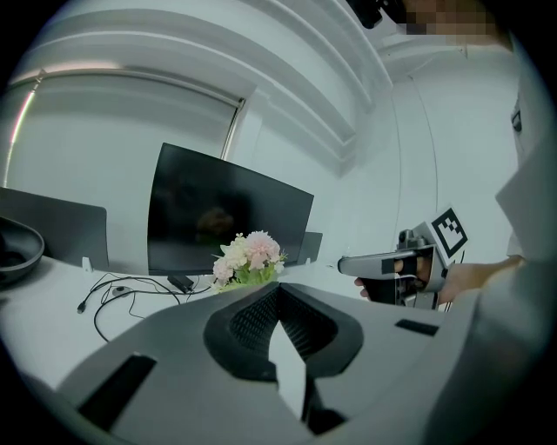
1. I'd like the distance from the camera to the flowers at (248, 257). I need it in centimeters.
Roughly 24.1 cm.
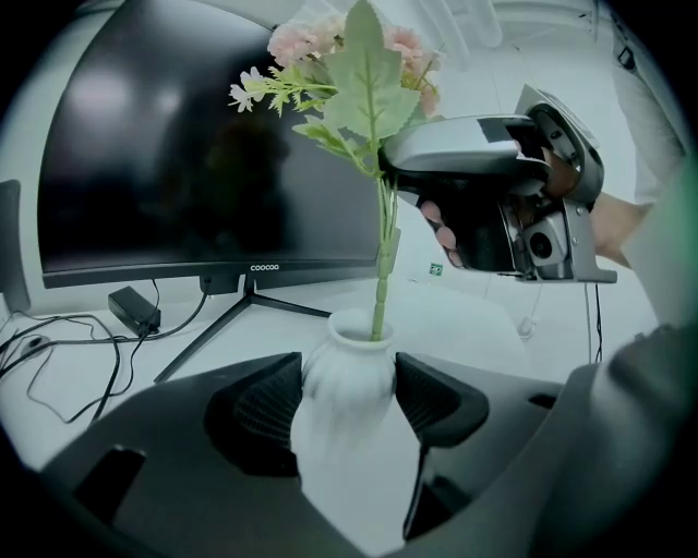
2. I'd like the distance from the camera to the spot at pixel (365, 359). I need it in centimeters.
Roughly 7.3 cm.
